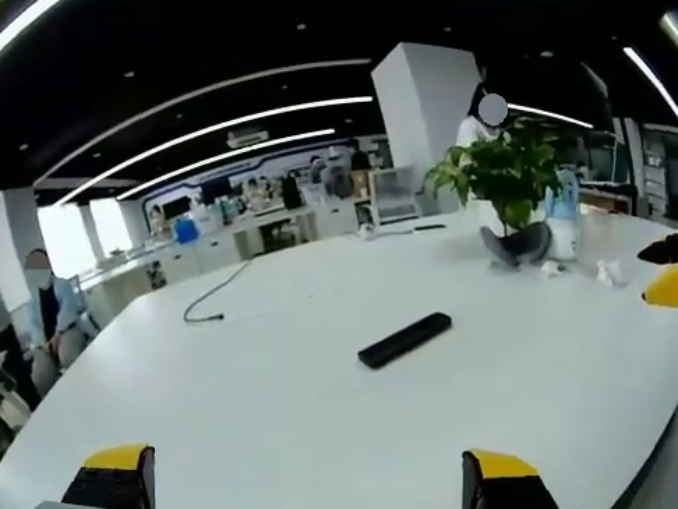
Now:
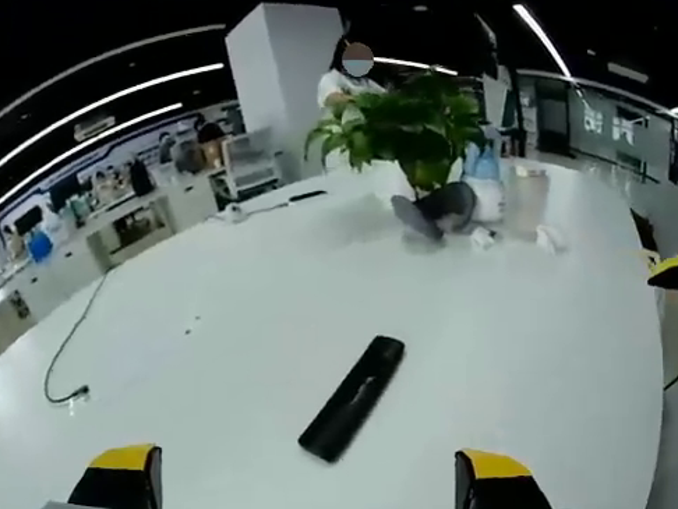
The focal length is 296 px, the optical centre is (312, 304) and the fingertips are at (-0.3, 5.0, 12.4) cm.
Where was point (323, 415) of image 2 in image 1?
[381, 344]
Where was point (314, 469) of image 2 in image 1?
[362, 372]
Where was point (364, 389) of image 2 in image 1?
[415, 336]
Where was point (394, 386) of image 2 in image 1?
[436, 341]
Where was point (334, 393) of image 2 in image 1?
[393, 334]
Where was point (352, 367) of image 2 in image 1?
[411, 324]
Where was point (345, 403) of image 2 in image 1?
[398, 341]
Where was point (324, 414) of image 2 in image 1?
[382, 344]
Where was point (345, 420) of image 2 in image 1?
[395, 349]
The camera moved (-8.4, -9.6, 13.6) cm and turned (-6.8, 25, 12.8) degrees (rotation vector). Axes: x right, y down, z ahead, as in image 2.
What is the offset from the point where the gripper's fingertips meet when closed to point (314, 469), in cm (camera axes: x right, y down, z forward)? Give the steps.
Match in image 1: (362, 372)
Lens distortion: too large to triangulate
Depth by eye ≈ 22.3 cm
Right of the camera ≈ 0.2 cm
Down from the camera ≈ 14.0 cm
From the fingertips = (right, down, depth) − fingertips = (0.2, 14.0, 22.3) − (-0.3, 5.0, 12.4) = (0.5, 9.0, 9.9) cm
Would closing now pinch that exact spot? no
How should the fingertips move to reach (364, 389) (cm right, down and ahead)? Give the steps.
Match in image 1: (415, 336)
Lens distortion: small
With the camera's turn undone = (415, 336) rotated by (6.8, -25, -12.8) degrees = (283, 292)
Parallax in y = 292 − 389 = -97 px
Pixels from centre = 292 − 304 = -12 px
Depth = (focal length × move down − pixels from centre × move ahead) ÷ parallax = (296 × (-9.6) − (-12) × 13.6) ÷ (-97) = (-2841.6 − (-163.2)) ÷ (-97) = -2678.4 ÷ (-97) = 27.6 cm
Right of the camera ≈ 5.1 cm
Down from the camera ≈ 8.3 cm
From the fingertips = (right, down, depth) − fingertips = (5.1, 8.3, 27.6) − (-0.3, 5.0, 12.4) = (5.4, 3.3, 15.2) cm
Would closing now pinch that exact spot? no
